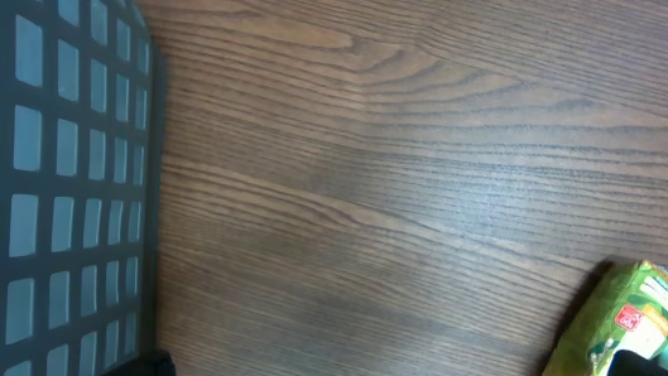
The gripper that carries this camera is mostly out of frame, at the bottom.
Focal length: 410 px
Query: the depth at the packet @ column 639, row 311? A rough figure will do.
Result: Around 264 millimetres
Query: hmm, the packet @ column 639, row 311... left of my hand or right?
Result: Right
